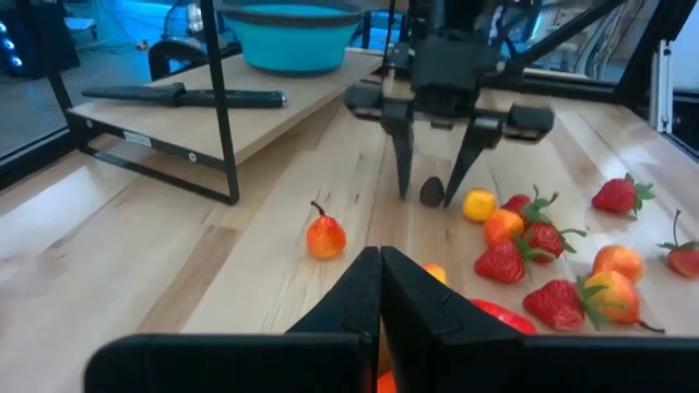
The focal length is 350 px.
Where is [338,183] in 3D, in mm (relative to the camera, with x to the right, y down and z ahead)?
(-14, -16, 358)

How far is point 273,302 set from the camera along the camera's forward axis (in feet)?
0.775

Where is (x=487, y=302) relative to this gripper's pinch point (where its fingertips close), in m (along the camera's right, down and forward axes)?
(0.076, 0.046, 0.115)

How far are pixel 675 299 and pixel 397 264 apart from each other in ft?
0.961

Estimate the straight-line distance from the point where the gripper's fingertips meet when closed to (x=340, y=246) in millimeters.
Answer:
161

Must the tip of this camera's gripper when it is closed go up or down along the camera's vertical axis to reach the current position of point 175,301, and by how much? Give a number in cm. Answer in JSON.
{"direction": "down", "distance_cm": 4.8}

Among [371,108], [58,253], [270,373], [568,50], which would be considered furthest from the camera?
[568,50]

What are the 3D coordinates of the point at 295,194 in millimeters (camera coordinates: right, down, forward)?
(-54, -5, 338)

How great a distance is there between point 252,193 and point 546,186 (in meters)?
0.310

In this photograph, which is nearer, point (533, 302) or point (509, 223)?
point (533, 302)

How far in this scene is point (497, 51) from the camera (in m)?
0.273

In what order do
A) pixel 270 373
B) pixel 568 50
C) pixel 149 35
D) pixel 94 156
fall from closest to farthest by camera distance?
pixel 270 373
pixel 94 156
pixel 568 50
pixel 149 35

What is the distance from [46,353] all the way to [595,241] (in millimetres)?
407

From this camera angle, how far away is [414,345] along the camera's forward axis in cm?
6.9

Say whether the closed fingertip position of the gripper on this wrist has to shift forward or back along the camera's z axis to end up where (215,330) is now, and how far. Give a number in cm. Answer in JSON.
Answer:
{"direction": "forward", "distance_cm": 10.7}

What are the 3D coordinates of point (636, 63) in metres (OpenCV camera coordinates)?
(0.475, -0.228, 0.584)

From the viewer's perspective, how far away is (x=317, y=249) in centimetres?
26.5

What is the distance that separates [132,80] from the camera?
2743 mm

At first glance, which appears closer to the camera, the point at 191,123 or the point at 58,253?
the point at 58,253

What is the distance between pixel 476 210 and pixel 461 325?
10.61 inches

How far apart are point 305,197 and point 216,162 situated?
85mm

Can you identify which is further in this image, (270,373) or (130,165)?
(130,165)

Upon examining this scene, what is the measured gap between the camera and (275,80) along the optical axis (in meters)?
0.452

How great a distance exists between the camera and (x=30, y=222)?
0.925 ft

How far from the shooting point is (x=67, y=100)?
0.353 metres

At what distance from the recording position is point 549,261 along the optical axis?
27.8 centimetres

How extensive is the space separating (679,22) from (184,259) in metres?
0.772
